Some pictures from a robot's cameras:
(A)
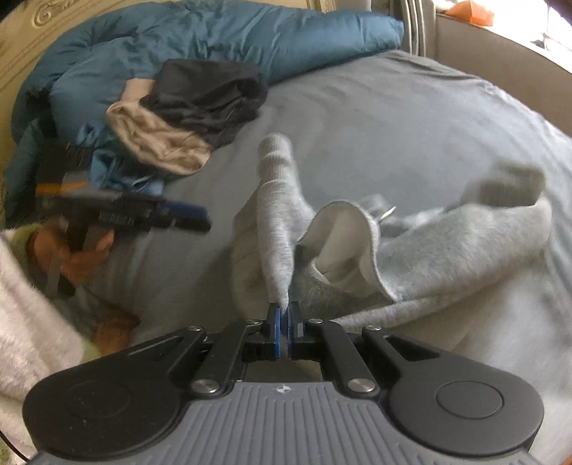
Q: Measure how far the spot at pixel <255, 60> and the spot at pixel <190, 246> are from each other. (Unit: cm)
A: approximately 50.3 centimetres
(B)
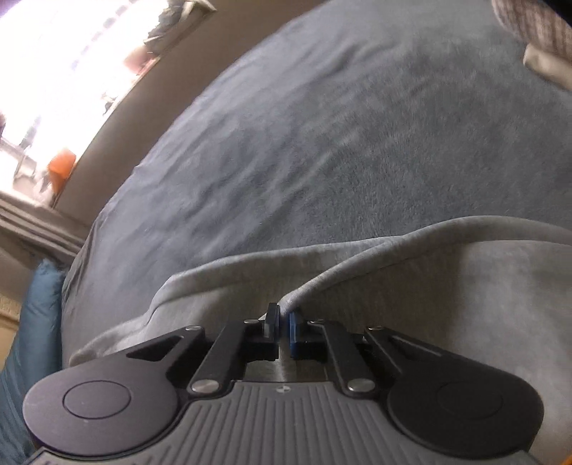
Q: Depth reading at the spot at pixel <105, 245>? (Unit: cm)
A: approximately 55.2 centimetres
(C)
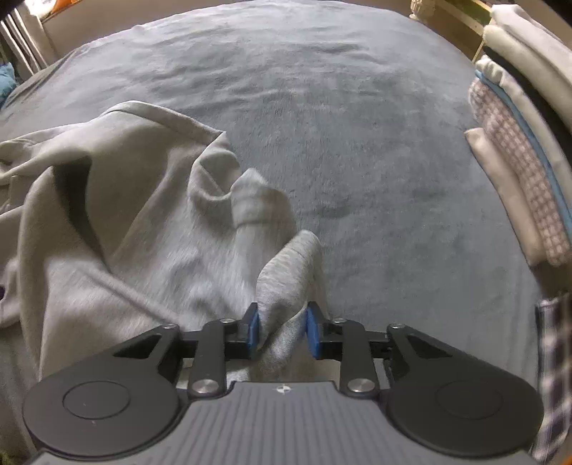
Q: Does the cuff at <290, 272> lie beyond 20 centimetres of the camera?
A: no
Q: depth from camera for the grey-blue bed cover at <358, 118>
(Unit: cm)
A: approximately 32.1 centimetres
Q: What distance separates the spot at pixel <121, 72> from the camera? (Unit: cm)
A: approximately 37.3 centimetres
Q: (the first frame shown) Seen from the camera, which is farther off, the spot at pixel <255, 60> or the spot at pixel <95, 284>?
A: the spot at pixel <255, 60>
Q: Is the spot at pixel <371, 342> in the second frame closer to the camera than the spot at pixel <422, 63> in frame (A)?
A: yes
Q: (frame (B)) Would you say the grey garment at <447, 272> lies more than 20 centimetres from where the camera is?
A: no
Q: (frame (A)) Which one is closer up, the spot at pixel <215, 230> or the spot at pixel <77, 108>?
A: the spot at pixel <215, 230>
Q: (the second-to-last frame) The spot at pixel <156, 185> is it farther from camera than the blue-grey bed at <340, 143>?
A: yes
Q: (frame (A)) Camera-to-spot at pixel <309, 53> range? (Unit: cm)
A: approximately 58.3 centimetres
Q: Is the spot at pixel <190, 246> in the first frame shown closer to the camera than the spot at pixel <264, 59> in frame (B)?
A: yes
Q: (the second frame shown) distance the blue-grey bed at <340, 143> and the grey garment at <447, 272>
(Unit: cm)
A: approximately 17.5 centimetres
